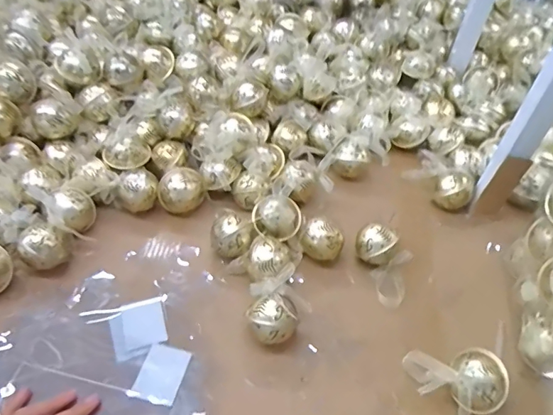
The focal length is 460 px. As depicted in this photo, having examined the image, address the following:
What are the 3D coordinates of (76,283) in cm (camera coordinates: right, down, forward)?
(-24.1, 9.1, 56.4)

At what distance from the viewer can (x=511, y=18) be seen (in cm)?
93.0

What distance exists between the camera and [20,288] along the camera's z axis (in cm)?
56.1

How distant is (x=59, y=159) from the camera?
25.36 inches

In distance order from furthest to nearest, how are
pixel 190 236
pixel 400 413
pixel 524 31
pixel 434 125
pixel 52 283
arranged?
pixel 524 31, pixel 434 125, pixel 190 236, pixel 52 283, pixel 400 413

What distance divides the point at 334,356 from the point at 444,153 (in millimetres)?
375

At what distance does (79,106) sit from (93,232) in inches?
7.25

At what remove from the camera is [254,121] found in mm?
721

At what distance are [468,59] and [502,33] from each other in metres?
0.091

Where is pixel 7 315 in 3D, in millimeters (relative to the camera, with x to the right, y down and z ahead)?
(-307, 124, 535)

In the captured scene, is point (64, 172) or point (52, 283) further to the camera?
point (64, 172)

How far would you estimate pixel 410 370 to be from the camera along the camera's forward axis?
0.482 m

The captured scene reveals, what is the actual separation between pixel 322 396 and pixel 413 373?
0.319ft

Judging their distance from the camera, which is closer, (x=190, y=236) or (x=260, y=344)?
(x=260, y=344)

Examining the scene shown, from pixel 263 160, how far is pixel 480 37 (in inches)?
19.72

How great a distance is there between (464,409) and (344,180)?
350 millimetres

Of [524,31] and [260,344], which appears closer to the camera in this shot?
[260,344]

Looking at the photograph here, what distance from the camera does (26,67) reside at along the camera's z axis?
661mm

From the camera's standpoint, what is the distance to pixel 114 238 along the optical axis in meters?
0.619

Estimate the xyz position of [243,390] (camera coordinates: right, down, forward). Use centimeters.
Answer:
(-3.4, 18.9, 48.0)

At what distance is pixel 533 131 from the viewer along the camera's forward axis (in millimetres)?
539

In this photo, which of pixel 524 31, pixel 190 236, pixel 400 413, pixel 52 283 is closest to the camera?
pixel 400 413

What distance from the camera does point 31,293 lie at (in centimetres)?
55.7
